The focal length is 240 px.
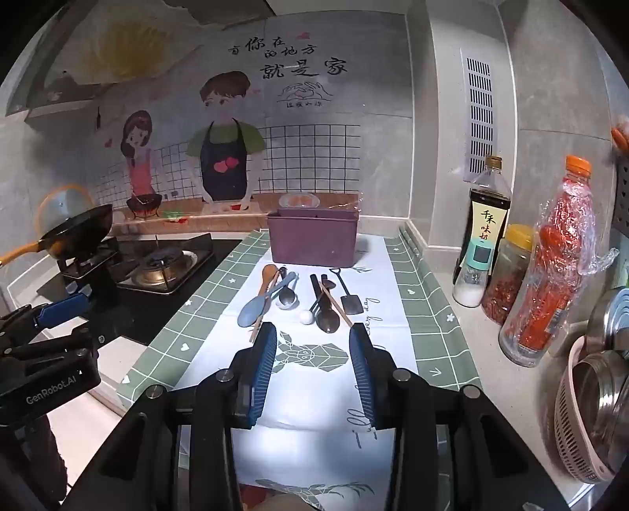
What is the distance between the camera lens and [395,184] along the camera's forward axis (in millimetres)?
608

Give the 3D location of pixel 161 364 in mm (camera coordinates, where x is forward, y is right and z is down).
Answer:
(270, -213, 136)

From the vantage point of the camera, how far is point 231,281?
0.468 metres

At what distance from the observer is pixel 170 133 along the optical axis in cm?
60.6

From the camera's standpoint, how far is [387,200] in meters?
0.634

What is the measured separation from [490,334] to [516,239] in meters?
0.157

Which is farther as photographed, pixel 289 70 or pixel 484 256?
pixel 289 70

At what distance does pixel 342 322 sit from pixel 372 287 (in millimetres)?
114

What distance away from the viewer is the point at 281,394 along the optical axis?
249mm

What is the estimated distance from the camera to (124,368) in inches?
9.89

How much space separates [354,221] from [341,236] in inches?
1.62

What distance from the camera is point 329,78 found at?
1.615 feet

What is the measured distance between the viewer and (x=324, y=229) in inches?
18.84

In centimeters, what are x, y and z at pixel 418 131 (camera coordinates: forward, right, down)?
(49.4, 26.2, -33.7)

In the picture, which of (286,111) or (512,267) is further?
(286,111)

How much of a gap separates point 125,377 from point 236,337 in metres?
0.185

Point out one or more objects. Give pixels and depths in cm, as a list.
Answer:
- white printed cloth [315, 405]: 23.6 cm
- small white round-headed scoop [306, 317]: 35.9 cm
- purple rectangular plastic bin [313, 240]: 49.2 cm
- pale blue plastic spoon [254, 309]: 36.8 cm
- black flat spatula [351, 301]: 40.2 cm
- dark metal spoon [328, 318]: 36.3 cm

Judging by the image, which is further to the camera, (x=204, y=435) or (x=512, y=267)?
(x=512, y=267)
